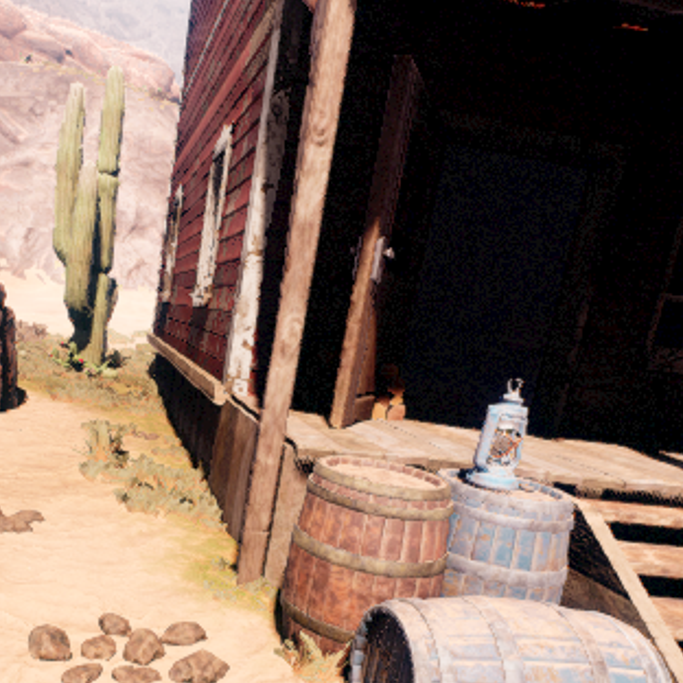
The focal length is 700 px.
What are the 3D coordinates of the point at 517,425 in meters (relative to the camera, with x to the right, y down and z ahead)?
(0.79, 0.42, 3.48)

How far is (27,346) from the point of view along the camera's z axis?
12.7 meters

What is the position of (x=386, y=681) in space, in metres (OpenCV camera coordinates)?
(0.18, 1.32, 2.62)

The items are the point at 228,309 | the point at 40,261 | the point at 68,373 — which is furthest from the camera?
the point at 40,261

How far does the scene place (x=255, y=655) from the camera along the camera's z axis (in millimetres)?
2996

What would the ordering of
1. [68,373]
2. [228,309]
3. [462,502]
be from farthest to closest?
1. [68,373]
2. [228,309]
3. [462,502]

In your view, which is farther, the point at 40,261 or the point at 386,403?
the point at 40,261

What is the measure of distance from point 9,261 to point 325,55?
1113 inches

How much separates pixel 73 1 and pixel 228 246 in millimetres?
80265

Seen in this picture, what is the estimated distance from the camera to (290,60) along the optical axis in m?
5.60

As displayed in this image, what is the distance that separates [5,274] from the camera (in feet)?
89.4

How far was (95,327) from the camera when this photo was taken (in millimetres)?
11552

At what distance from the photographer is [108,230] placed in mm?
11644

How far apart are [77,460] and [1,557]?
2.76 meters

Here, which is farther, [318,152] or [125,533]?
[125,533]

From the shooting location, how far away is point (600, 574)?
3.56 metres

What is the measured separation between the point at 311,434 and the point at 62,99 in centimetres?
3590

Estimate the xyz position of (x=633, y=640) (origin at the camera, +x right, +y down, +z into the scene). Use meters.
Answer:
(1.09, 1.16, 2.79)

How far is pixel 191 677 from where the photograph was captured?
266 centimetres

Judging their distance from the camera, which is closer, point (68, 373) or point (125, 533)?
point (125, 533)

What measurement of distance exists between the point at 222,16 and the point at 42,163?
27.1 meters

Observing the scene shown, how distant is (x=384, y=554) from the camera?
296 cm

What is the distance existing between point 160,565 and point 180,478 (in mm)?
2109
